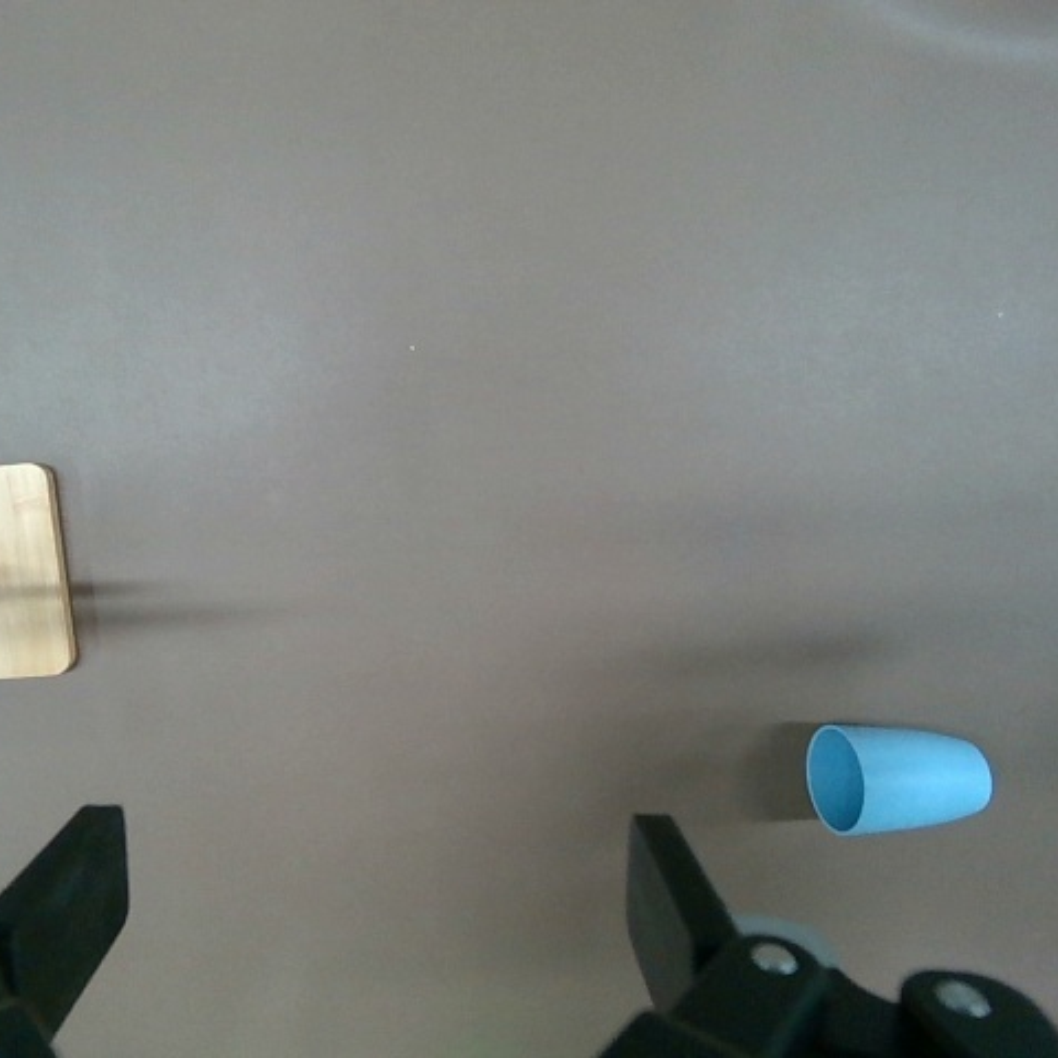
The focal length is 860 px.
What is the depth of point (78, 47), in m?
0.596
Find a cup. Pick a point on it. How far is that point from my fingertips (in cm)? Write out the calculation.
Where the fingertips would meet: at (378, 861), depth ≈ 16.4 cm
Cup: at (878, 781), depth ≈ 59.5 cm
Forward = object depth − fingertip depth = 59.5 − 16.4 = 43.1 cm
Right of the fingertips ≈ 32.3 cm
Down from the fingertips ≈ 10.8 cm
Total distance = √(forward² + right² + down²) = √(43.1² + 32.3² + 10.8²) = 54.9 cm
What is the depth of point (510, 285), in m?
0.616
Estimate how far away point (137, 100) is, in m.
0.600
